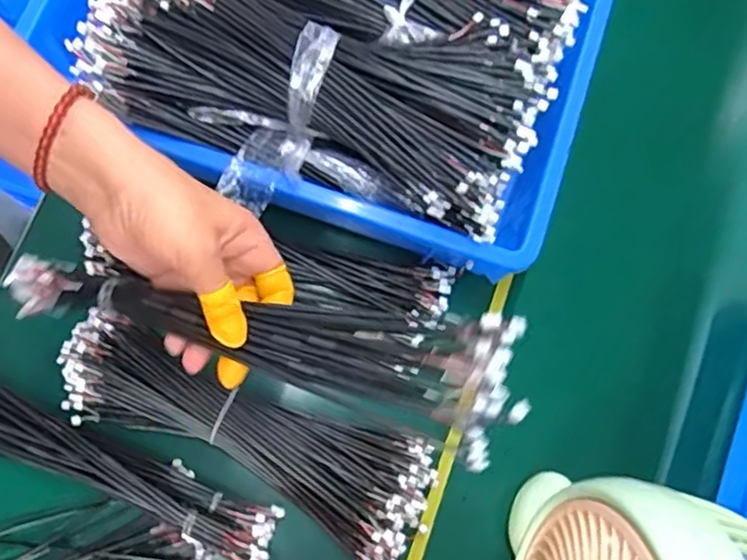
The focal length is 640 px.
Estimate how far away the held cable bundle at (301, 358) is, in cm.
34.5
